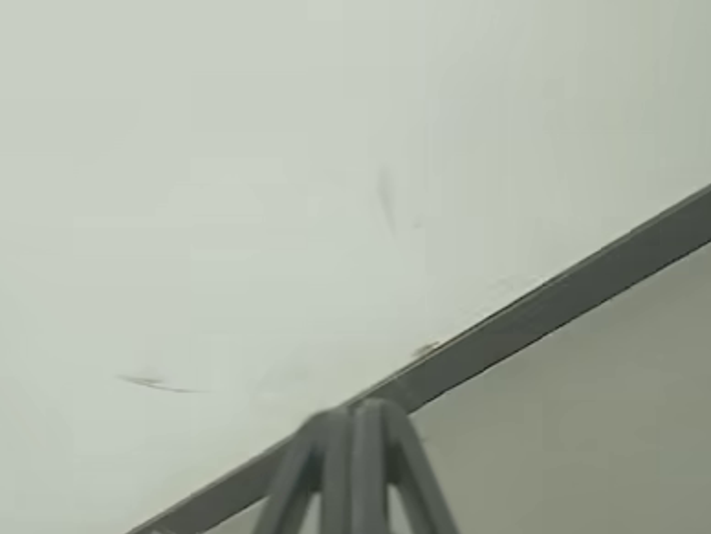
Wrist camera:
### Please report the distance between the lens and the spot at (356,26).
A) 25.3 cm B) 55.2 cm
B)

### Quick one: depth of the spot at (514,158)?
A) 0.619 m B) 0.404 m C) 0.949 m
A)

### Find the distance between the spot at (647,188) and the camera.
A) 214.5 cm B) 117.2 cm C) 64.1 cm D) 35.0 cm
C)

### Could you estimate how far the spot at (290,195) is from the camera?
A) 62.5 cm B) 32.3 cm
A)

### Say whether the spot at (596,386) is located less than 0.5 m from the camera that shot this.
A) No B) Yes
A)

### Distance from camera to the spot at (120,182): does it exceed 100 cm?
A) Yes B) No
B)

